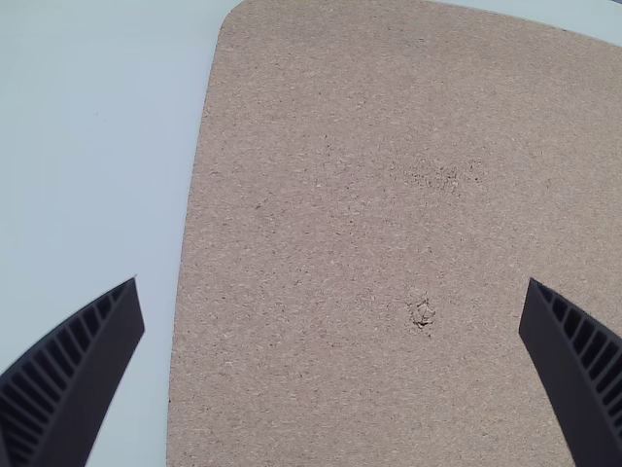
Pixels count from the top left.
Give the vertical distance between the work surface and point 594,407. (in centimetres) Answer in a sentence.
Its height is 17.0 cm.

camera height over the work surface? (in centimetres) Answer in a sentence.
It's 26.0 cm up.

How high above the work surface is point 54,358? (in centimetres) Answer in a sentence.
Its height is 16.5 cm.

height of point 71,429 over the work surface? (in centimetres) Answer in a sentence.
It's 16.7 cm up.

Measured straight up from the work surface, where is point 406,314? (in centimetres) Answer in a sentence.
It's 0.0 cm up.

